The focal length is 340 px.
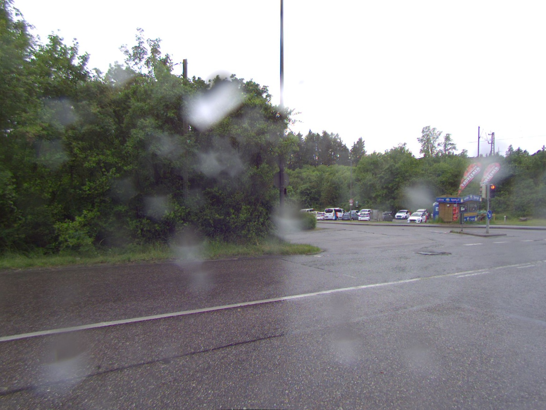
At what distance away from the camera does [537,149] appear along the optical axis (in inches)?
2199

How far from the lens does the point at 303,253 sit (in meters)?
11.6

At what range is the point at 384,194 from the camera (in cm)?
6624

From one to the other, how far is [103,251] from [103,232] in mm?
2716

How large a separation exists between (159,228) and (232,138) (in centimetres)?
394

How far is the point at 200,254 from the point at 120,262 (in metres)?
2.12

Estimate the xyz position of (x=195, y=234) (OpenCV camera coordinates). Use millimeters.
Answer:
(-2519, 902, 10709)

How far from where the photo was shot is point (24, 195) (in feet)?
27.1

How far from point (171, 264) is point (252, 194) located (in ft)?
11.9

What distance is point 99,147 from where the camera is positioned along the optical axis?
1056 cm

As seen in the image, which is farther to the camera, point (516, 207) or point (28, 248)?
point (516, 207)

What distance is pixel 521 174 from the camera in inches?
2234

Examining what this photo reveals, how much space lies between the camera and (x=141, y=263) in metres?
8.28

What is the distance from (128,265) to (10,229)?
10.2 feet

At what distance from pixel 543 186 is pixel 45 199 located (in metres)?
63.1

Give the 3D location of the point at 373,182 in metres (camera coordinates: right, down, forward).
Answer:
(20.06, -4.35, 68.84)

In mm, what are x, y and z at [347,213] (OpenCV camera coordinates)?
(11349, 1282, 52181)

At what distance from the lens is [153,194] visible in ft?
33.0

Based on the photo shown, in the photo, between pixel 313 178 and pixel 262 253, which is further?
pixel 313 178

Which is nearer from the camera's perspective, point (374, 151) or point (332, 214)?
point (332, 214)

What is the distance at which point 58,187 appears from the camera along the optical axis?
9513mm

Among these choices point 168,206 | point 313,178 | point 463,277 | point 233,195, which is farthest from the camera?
point 313,178

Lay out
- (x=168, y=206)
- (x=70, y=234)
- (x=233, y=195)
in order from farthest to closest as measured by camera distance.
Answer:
(x=233, y=195) → (x=168, y=206) → (x=70, y=234)
